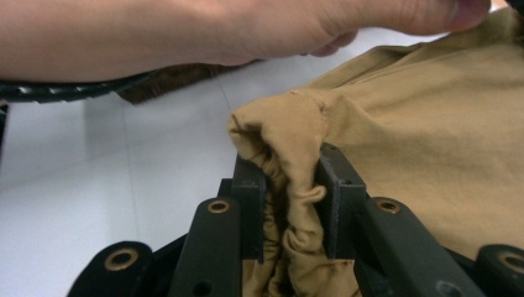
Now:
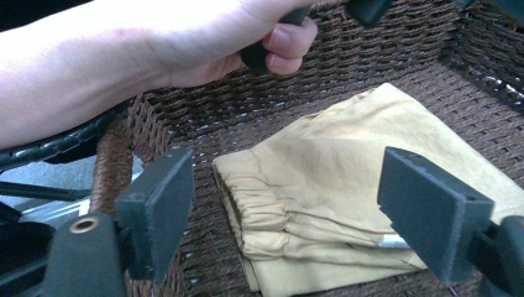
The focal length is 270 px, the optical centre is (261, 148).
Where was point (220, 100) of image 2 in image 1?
out of view
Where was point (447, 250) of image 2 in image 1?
on the gripper
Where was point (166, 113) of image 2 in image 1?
out of view
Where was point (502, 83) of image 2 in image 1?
out of view
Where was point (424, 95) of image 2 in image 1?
out of view
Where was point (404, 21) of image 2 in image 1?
out of view
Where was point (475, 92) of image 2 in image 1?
out of view
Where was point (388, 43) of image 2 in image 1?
out of view
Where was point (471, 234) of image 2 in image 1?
on the gripper
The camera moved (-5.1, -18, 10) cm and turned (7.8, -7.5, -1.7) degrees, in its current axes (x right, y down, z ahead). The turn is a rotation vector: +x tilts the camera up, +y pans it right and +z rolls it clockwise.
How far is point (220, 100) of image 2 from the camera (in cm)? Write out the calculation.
Match in image 1: out of view, so can't triangulate
Estimated depth ≈ 30.4 cm
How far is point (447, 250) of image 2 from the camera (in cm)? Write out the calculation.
Match in image 1: it moves with the camera, so can't triangulate
Estimated depth ≈ 6.8 cm
